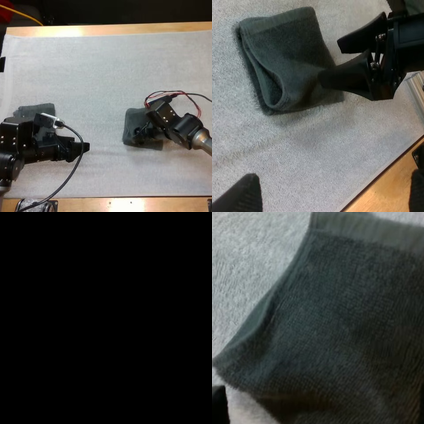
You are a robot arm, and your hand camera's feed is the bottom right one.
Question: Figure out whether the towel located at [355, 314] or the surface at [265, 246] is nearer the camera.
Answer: towel located at [355, 314]

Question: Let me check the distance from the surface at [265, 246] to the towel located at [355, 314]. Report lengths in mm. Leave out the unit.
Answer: 109

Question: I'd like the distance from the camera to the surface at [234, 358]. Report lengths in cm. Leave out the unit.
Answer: 14.9

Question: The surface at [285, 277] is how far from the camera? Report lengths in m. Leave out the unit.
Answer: 0.157

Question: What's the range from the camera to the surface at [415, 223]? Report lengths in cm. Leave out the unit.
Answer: 20.9

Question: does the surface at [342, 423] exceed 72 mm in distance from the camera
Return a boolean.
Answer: True

